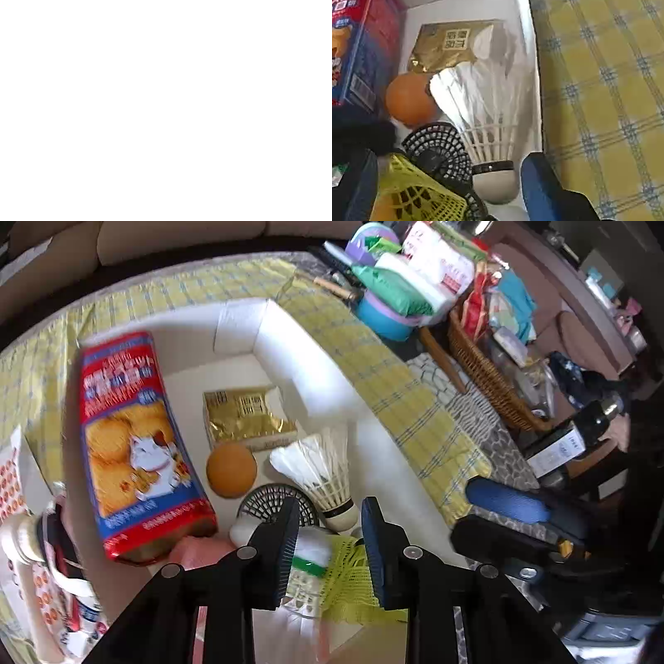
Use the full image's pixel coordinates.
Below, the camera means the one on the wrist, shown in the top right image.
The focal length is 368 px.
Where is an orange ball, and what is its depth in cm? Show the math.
Pixel: (409, 99)
Edges: (403, 74), (416, 127)
Apparent size = sqrt((416 - 403)**2 + (127 - 74)**2) = 55 px
Real size ~ 4.1 cm
Depth = focal length * real size / apparent size = 368 * 4.1 / 55 = 27.4 cm
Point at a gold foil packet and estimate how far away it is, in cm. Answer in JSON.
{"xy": [451, 43], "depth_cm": 28.6}
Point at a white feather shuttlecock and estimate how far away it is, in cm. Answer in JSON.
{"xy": [487, 102], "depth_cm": 21.4}
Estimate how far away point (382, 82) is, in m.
0.291
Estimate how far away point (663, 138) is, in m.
0.204
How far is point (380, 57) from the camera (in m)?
0.298
